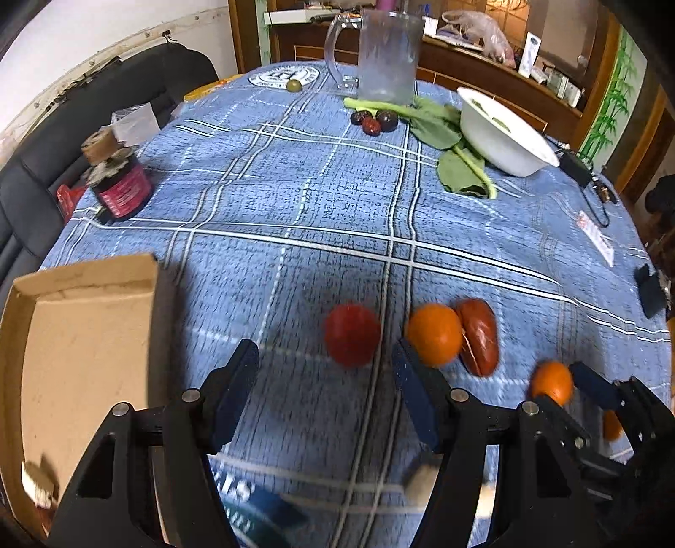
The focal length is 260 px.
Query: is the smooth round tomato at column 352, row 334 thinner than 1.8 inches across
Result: Yep
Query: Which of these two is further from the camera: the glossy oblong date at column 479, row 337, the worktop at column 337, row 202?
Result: That would be the worktop.
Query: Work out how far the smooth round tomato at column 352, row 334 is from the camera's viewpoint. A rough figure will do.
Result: It's about 5 inches away.
